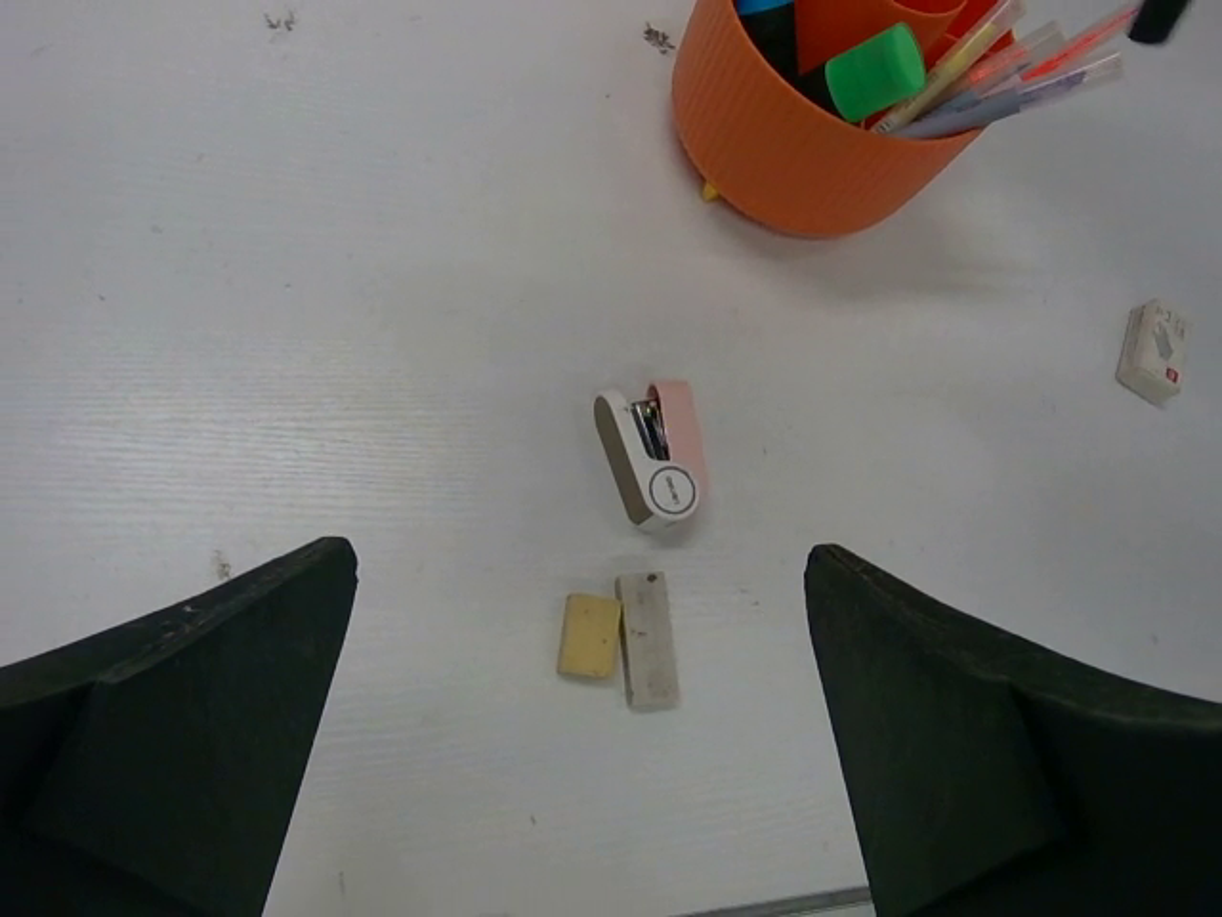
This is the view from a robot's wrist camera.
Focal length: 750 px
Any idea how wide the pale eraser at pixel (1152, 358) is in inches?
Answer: I'd say 1.3 in.
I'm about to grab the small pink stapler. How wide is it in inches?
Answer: About 1.6 in.
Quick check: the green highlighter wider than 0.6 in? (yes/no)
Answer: Yes
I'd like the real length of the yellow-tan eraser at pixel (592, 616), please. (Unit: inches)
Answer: Estimated 1.3 in.
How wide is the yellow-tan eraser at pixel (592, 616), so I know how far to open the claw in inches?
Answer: That'd be about 0.9 in.
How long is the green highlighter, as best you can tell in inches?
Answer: Somewhere around 1.8 in.
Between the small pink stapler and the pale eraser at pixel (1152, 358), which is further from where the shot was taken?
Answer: The pale eraser is further.
